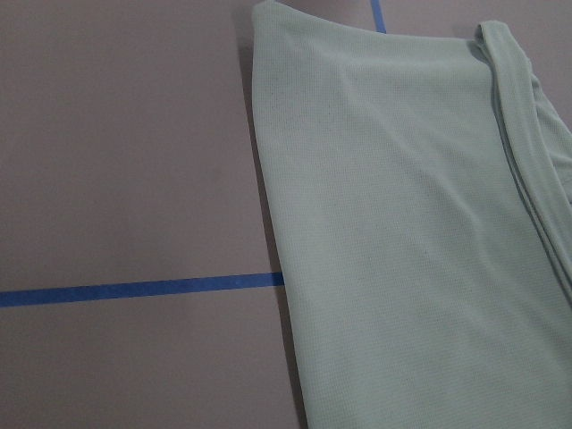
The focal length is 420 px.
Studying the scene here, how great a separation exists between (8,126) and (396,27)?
0.36 m

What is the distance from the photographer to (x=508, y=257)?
1.182 feet

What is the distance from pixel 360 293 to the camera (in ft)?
1.04

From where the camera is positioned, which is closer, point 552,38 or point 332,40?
point 332,40

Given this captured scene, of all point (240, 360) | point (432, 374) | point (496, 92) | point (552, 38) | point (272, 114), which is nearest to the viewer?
point (240, 360)

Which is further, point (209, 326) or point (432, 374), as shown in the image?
point (432, 374)

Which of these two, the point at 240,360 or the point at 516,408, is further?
the point at 516,408

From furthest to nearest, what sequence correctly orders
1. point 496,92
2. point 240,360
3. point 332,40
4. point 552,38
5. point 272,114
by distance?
1. point 552,38
2. point 496,92
3. point 332,40
4. point 272,114
5. point 240,360

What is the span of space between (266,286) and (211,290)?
4.0cm

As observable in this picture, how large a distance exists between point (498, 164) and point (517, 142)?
37 mm

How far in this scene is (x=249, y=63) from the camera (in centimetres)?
36.9

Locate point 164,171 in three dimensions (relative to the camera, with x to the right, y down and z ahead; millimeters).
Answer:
(-93, -35, 318)

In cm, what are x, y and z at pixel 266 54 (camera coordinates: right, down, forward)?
(-1.8, -14.5, 37.1)

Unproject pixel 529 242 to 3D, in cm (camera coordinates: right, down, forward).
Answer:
(21.6, 2.3, 37.0)

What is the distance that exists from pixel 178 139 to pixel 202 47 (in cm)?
9.3

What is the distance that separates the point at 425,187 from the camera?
14.35 inches

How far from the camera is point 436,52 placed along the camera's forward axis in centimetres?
42.5

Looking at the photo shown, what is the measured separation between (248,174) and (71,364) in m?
0.18

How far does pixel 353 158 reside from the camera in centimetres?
35.8

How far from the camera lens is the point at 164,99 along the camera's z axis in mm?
338

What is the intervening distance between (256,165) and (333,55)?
0.14 m

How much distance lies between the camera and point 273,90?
0.36 metres

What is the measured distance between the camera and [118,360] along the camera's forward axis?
0.27 metres
